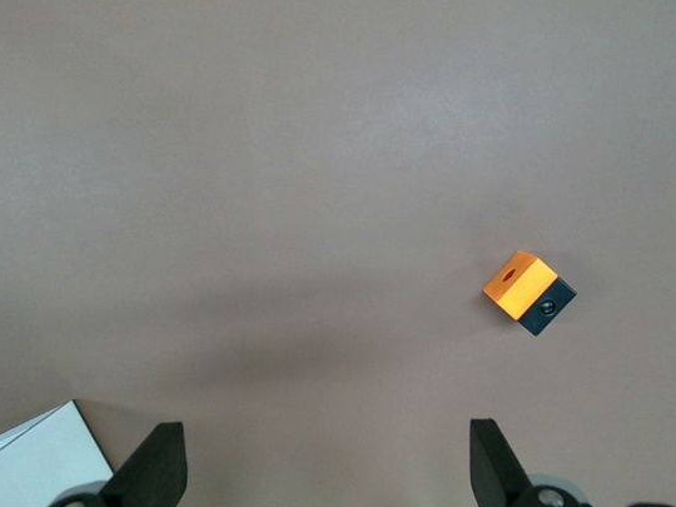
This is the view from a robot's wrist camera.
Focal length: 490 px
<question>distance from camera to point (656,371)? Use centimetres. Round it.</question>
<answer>Looks like 63 cm.</answer>
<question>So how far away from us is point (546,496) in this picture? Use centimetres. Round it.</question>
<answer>Point (546,496) sits about 10 cm away.</answer>
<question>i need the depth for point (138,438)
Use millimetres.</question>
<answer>Close to 695 mm.</answer>
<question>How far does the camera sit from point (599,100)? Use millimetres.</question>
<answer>587 mm.</answer>
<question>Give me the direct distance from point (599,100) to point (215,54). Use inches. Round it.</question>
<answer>Looks like 19 in.</answer>
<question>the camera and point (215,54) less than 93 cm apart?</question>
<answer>Yes</answer>
